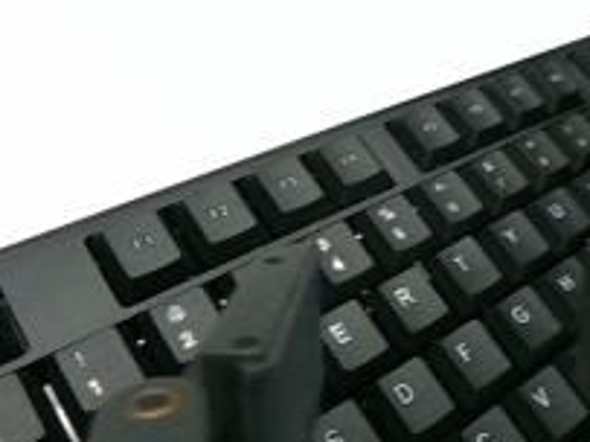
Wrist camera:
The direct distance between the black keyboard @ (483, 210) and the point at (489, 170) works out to 1.5 cm.
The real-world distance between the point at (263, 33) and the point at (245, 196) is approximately 8.6 cm.
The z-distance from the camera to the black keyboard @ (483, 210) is 16.6 cm.
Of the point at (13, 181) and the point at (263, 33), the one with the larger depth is the point at (263, 33).
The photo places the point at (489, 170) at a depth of 17.4 cm.
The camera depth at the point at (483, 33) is 24.8 cm.
